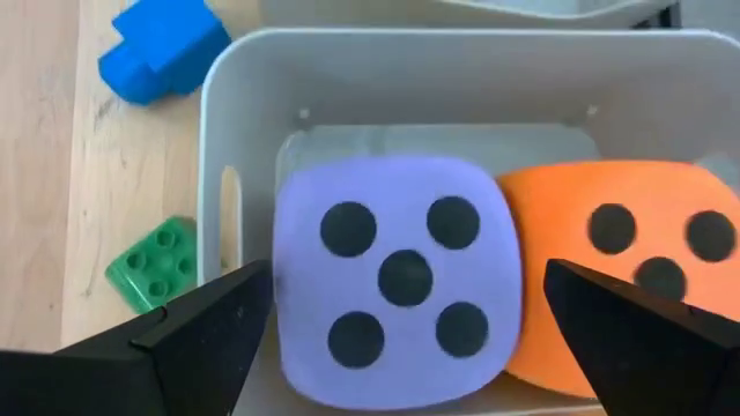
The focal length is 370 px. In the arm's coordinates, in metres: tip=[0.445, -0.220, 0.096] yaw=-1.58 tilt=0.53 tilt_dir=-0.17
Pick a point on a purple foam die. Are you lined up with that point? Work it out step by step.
Purple foam die: at (393, 272)
Where the gripper would land: (406, 274)
Gap right in the picture ~ -0.003 m
Gap up in the picture ~ 0.000 m
Picture right, in the arm's axes = (cos(yaw), sin(yaw)) = (cos(-1.58), sin(-1.58)) = (-0.009, -1.000)
Picture up, in the arm's axes = (-sin(yaw), cos(yaw)) = (1.000, -0.009)
Move = gap right * picture right + gap up * picture up = -0.003 * (-0.009, -1.000) + 0.000 * (1.000, -0.009) = (0.000, 0.003) m
Target = tip + move = (0.445, -0.220) + (0.000, 0.003) = (0.445, -0.217) m
Distance to move = sqrt(0.000**2 + 0.003**2) = 0.003 m
Lined up (within 0.02 m)? 0.003 < 0.02, so yes
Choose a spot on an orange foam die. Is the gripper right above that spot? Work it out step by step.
Orange foam die: at (626, 266)
Where the gripper would land: (406, 274)
Gap right in the picture ~ 0.070 m
Gap up in the picture ~ 0.003 m
Picture right, in the arm's axes = (cos(yaw), sin(yaw)) = (cos(-1.58), sin(-1.58)) = (-0.009, -1.000)
Picture up, in the arm's axes = (-sin(yaw), cos(yaw)) = (1.000, -0.009)
Move = gap right * picture right + gap up * picture up = 0.070 * (-0.009, -1.000) + 0.003 * (1.000, -0.009) = (0.002, -0.070) m
Target = tip + move = (0.445, -0.220) + (0.002, -0.070) = (0.447, -0.290) m
Distance to move = sqrt(0.002**2 + (-0.070)**2) = 0.070 m
Lined up (within 0.02 m)? 0.070 >= 0.02, so no
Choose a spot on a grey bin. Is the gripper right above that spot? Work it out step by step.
Grey bin: at (236, 80)
Where the gripper would land: (406, 274)
Gap right in the picture ~ -0.055 m
Gap up in the picture ~ 0.063 m
Picture right, in the arm's axes = (cos(yaw), sin(yaw)) = (cos(-1.58), sin(-1.58)) = (-0.009, -1.000)
Picture up, in the arm's axes = (-sin(yaw), cos(yaw)) = (1.000, -0.009)
Move = gap right * picture right + gap up * picture up = -0.055 * (-0.009, -1.000) + 0.063 * (1.000, -0.009) = (0.063, 0.054) m
Target = tip + move = (0.445, -0.220) + (0.063, 0.054) = (0.508, -0.166) m
Distance to move = sqrt(0.063**2 + 0.054**2) = 0.083 m
Lined up (within 0.02 m)? 0.083 >= 0.02, so no
